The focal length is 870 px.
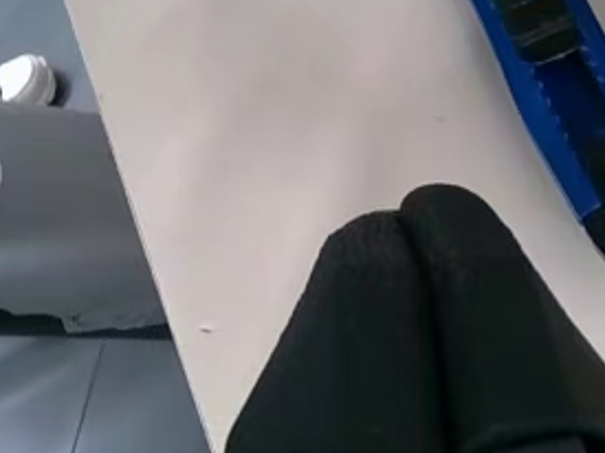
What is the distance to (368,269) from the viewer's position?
7.5cm

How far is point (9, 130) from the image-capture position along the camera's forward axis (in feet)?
1.18

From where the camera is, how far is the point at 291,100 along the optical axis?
0.489ft

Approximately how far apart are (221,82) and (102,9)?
0.106ft

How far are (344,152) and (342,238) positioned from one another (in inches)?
2.41

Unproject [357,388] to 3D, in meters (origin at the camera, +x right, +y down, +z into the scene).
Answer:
(0.004, 0.012, 0.063)

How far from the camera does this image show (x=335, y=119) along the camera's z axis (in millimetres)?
145

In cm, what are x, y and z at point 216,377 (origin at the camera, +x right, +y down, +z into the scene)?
(-1.3, 2.3, 13.8)

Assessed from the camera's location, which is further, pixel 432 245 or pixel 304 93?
pixel 304 93

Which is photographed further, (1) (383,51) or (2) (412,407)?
(1) (383,51)

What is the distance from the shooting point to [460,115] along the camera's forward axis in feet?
0.45

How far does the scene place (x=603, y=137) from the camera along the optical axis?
12.3 centimetres

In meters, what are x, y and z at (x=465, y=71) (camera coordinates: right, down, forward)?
(0.027, -0.026, 0.140)

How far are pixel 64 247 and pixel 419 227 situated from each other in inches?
11.57

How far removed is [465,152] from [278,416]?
82 millimetres

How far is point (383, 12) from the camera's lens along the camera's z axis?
0.15m

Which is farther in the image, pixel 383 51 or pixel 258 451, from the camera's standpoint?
pixel 383 51

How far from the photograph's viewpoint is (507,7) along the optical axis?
5.21 inches

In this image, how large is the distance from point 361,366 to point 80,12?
127mm

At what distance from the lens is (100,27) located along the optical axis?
0.17 m
